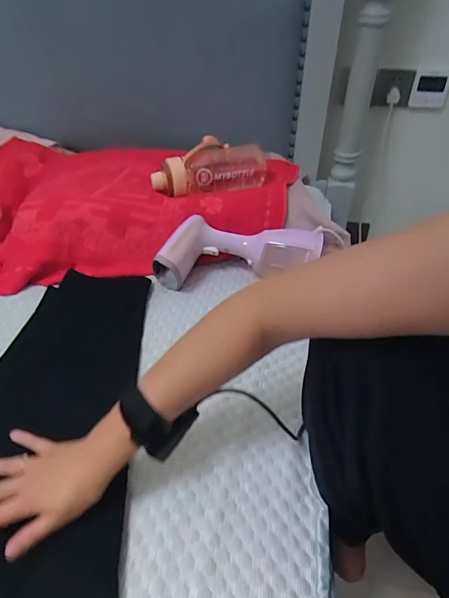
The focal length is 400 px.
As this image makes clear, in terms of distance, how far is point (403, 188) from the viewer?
112.0 centimetres

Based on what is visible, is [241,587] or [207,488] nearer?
[241,587]

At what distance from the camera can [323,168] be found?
130.8 cm

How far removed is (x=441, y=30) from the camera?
839mm

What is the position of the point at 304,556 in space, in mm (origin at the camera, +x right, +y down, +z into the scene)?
(84, 272, 425)

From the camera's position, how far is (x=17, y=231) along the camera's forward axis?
736 millimetres

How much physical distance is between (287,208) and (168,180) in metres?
0.23

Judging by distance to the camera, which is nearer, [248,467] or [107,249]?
[248,467]

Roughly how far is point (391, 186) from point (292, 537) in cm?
94.1

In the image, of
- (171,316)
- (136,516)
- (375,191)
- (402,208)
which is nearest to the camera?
(136,516)

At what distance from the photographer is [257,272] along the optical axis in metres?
0.73

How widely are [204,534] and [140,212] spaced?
530 millimetres

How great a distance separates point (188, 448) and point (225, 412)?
0.07 metres

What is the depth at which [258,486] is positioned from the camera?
0.48m

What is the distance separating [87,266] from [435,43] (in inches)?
33.92

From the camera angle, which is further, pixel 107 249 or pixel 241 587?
pixel 107 249

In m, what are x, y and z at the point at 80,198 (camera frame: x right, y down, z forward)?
(-0.260, -0.181, 0.728)

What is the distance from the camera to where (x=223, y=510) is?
458 millimetres

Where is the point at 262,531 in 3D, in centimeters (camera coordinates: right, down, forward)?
(4.2, 25.6, 44.3)

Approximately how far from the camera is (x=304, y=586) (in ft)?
1.32

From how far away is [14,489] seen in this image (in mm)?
414

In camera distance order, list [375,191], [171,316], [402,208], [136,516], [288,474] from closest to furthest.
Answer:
[136,516] < [288,474] < [171,316] < [375,191] < [402,208]

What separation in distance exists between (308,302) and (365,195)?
2.791 feet
